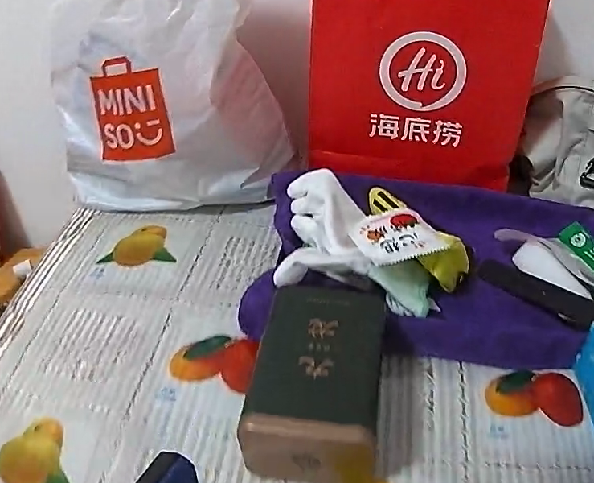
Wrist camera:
Operator: Depth-wise, which is further back, the spot at x=325, y=377 or the spot at x=104, y=142?
Robot: spot at x=104, y=142
Operator: Determine the distance from the spot at x=314, y=187 to the spot at x=104, y=142. (Unit: inches) Digits only.
Robot: 8.8
Operator: Along the optical axis, what's the offset from the spot at x=518, y=348 to the spot at x=534, y=258 (inches)? Digits only.
Robot: 2.2
Operator: Compute the depth of the spot at x=84, y=343 in camera coordinates. (Unit: inches) Digits only.
Robot: 15.3
